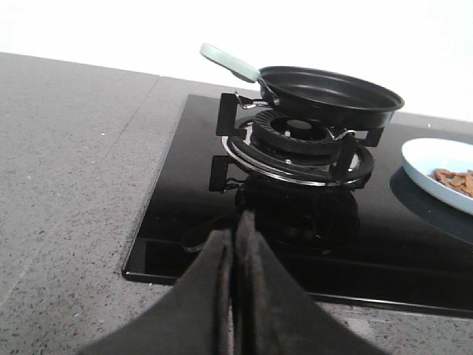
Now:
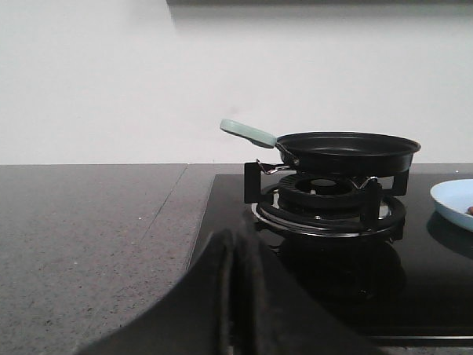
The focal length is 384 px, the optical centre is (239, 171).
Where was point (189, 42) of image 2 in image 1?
out of view
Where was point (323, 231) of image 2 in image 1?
[291, 176]
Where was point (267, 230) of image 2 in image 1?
[233, 164]
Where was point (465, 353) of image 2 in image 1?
[404, 318]
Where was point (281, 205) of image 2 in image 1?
[252, 141]
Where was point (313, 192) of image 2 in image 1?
[287, 133]
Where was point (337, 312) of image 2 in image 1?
[292, 264]
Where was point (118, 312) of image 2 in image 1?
[72, 238]
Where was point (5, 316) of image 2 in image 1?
out of view
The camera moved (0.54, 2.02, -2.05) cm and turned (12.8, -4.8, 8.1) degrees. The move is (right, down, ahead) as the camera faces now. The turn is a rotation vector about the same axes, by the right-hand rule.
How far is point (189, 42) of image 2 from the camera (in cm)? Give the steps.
In image 1: out of view, so can't triangulate
Depth by eye ≈ 68.4 cm
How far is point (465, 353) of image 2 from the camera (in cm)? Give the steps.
In image 1: (404, 318)
Lens distortion: small
Corrected for the turn = (404, 318) rotated by (-12.8, 4.8, -8.1) degrees = (496, 404)
Disparity in y = 404 − 353 = 51 px
Pixels from centre = 404 − 171 = 233 px
Depth = (focal length × move down − pixels from centre × move ahead) ÷ disparity = (384 × 2.02 − 233 × (-2.05)) ÷ 51 = (775.68 − (-477.65)) ÷ 51 = 1253.33 ÷ 51 = 24.6 cm
